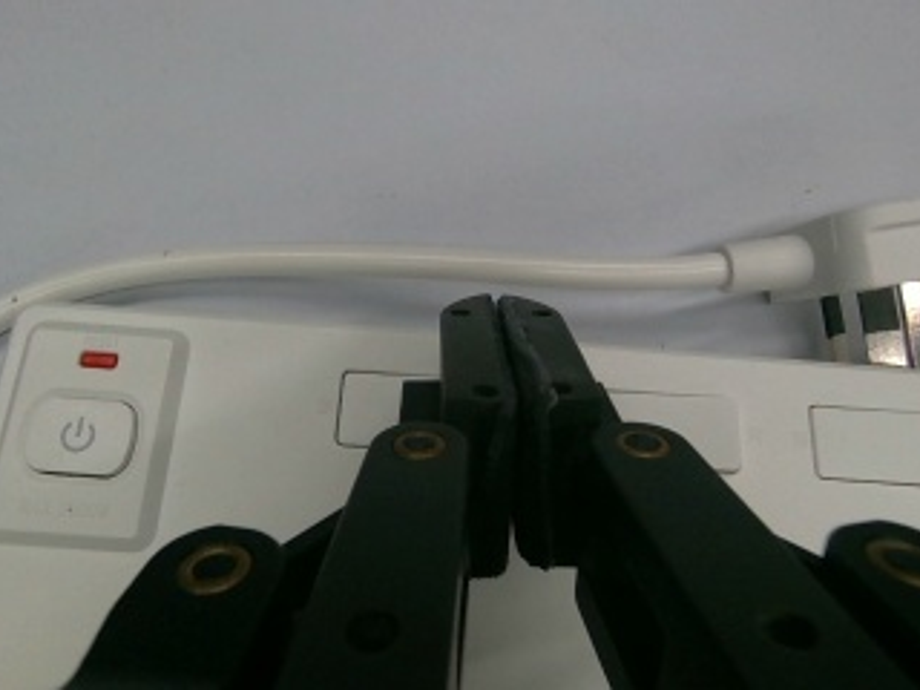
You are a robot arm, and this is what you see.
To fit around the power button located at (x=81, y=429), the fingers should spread 1.8 cm.
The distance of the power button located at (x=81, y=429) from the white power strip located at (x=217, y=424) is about 2.3 cm.
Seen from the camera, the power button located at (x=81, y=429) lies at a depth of 10.8 cm.
